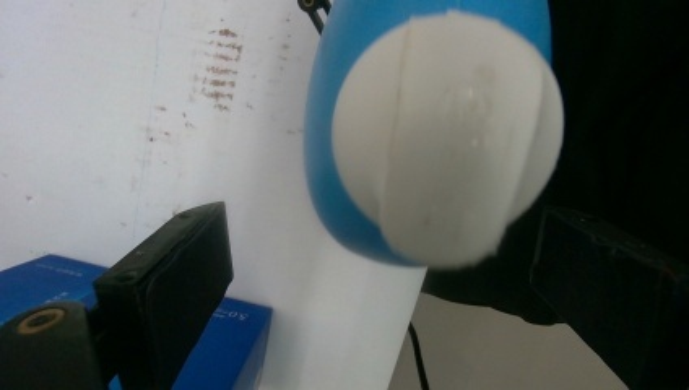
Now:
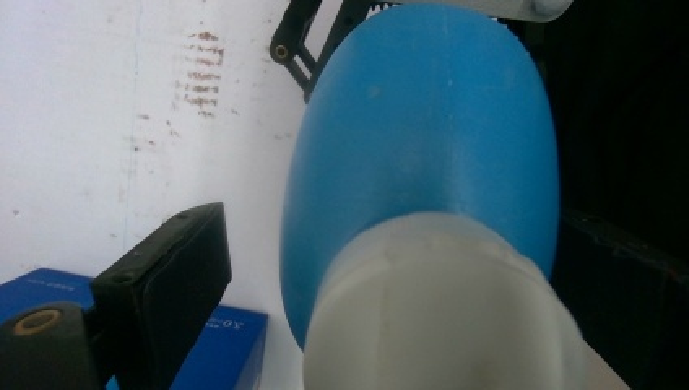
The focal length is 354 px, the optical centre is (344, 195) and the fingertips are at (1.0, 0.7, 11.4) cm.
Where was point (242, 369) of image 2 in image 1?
[245, 363]
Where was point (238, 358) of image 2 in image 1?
[242, 347]
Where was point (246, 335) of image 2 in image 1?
[250, 327]
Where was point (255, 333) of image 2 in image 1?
[259, 326]
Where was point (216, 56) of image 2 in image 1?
[235, 52]
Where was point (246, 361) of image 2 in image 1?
[248, 355]
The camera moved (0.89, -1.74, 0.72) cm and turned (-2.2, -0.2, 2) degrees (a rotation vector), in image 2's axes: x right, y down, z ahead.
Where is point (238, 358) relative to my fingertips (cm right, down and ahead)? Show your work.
Match in image 1: (242, 347)
Lens distortion: small
With the camera's turn undone = (242, 347) rotated by (2.2, 0.2, -2) degrees = (250, 334)
Disparity in y = 334 - 358 = -24 px
Pixels from centre = 334 - 195 = 139 px
Depth = (focal length * move down - pixels from centre * move ahead) / disparity = (354 * (-1.74) - 139 * 0.72) / (-24) = (-615.96 - 100.08) / (-24) = -716.04 / (-24) = 29.8 cm
Right of the camera ≈ -9.1 cm
Down from the camera ≈ 13.8 cm
From the fingertips = (right, down, depth) - fingertips = (-9.1, 13.8, 29.8) - (1.0, 0.7, 11.4) = (-10.1, 13.1, 18.4) cm
Between the fingers? no
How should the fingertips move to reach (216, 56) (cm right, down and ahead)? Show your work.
Match in image 1: (235, 52)
Lens distortion: small
With the camera's turn undone = (235, 52) rotated by (2.2, 0.2, -2) degrees = (229, 40)
Disparity in y = 40 - 56 = -16 px
Pixels from centre = 40 - 195 = -155 px
Depth = (focal length * move down - pixels from centre * move ahead) / disparity = (354 * (-1.74) - (-155) * 0.72) / (-16) = (-615.96 - (-111.6)) / (-16) = -504.36 / (-16) = 31.5 cm
Right of the camera ≈ -11.5 cm
Down from the camera ≈ -12.5 cm
From the fingertips = (right, down, depth) - fingertips = (-11.5, -12.5, 31.5) - (1.0, 0.7, 11.4) = (-12.5, -13.2, 20.1) cm
Between the fingers? no
